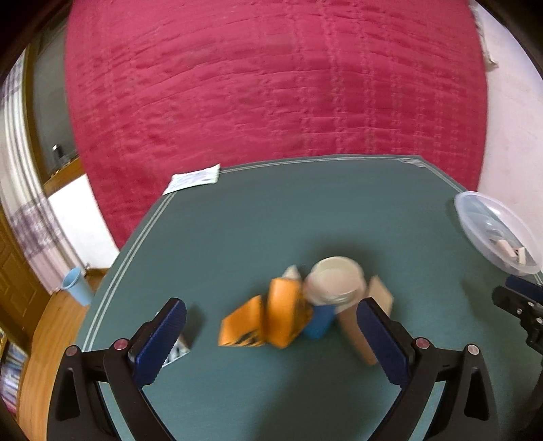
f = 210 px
real distance the point at (106, 251) to the point at (116, 266) - 1.145 m.
more distant: the point at (156, 163) or the point at (282, 191) - The point at (156, 163).
depth reading for the point at (289, 99) - 0.483 m.
the point at (332, 84)-the point at (106, 251) closer to camera - The point at (332, 84).
distance from camera to the point at (116, 266) - 0.282 m.
